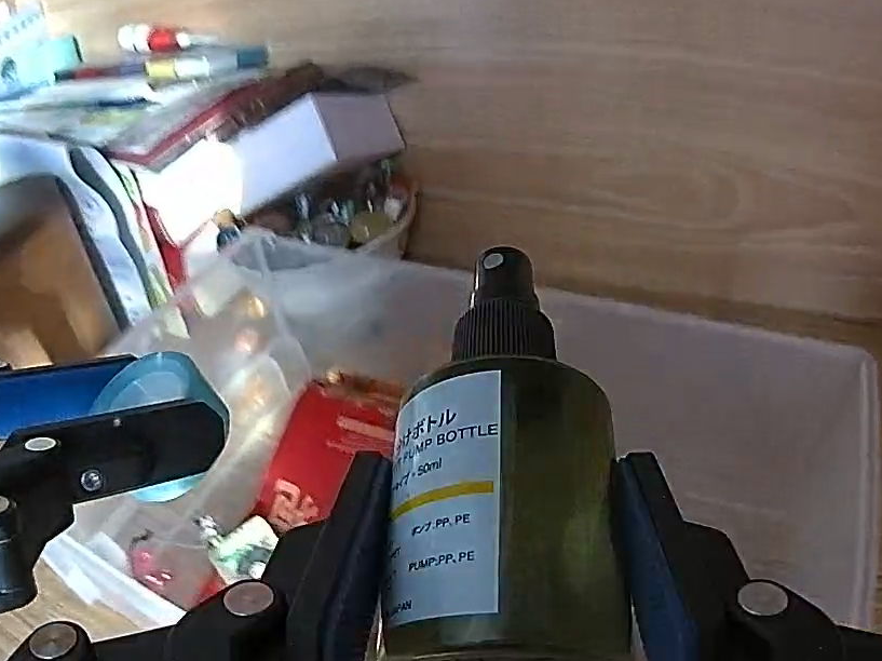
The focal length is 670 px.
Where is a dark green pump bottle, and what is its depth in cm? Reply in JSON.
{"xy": [507, 593], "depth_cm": 8.4}
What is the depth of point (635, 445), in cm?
26.0
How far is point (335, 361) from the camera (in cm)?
30.9
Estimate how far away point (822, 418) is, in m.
0.21
